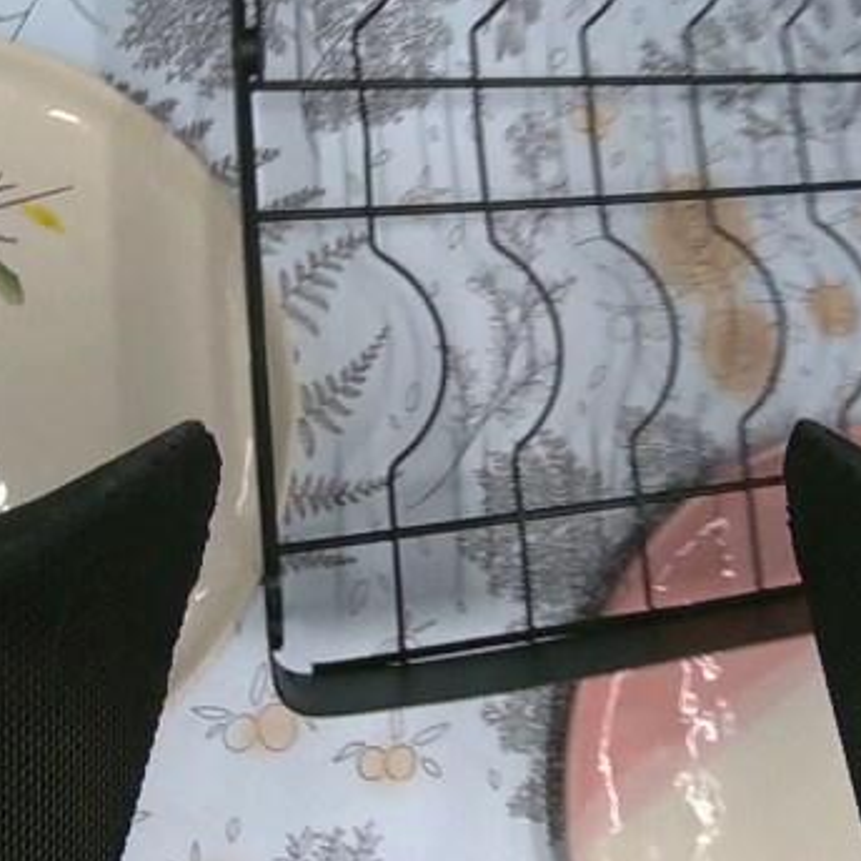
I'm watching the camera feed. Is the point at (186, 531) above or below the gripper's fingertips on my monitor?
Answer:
below
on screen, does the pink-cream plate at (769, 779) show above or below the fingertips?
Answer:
below
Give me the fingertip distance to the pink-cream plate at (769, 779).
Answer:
8.3 in
